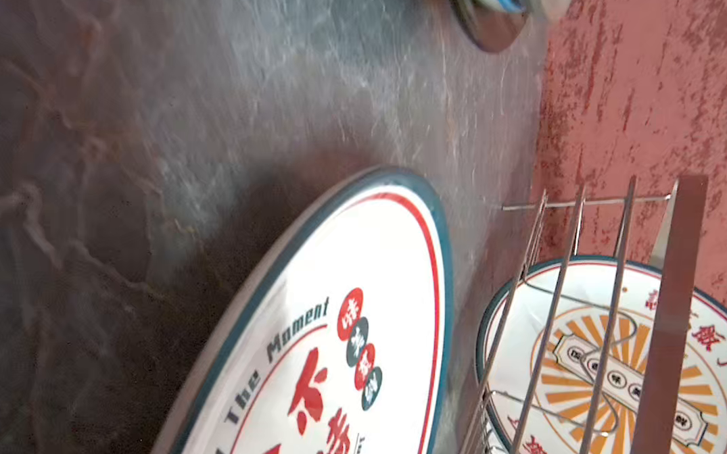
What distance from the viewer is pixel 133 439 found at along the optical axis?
0.087 meters

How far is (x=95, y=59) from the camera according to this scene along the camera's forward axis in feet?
0.237

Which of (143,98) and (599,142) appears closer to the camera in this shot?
(143,98)

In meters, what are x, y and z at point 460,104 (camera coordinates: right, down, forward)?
(0.046, -0.058, 0.267)

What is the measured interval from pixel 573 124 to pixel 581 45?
68 mm

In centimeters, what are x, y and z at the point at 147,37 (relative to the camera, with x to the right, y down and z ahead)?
(-4.0, -3.3, 8.2)

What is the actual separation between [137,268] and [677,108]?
50.9 cm

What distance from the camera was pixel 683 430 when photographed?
12.91 inches

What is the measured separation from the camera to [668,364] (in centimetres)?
27.4

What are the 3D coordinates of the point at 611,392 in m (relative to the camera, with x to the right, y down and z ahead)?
(0.153, 0.102, 0.334)

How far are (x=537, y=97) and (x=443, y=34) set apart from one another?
26.8 centimetres

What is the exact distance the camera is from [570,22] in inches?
19.06

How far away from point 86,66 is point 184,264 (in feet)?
0.139

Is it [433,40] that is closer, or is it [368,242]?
[368,242]

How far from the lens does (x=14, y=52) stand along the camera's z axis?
6.0cm

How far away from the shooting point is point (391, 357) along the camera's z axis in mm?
198

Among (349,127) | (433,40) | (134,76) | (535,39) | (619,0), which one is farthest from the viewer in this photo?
(619,0)

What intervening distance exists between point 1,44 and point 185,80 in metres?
0.037

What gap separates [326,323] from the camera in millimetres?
145

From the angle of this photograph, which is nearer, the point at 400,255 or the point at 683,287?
the point at 400,255

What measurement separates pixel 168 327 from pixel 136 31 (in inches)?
2.20

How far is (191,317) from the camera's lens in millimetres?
100

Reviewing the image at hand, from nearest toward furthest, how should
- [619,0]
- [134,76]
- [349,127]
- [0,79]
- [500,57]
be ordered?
[0,79] → [134,76] → [349,127] → [500,57] → [619,0]
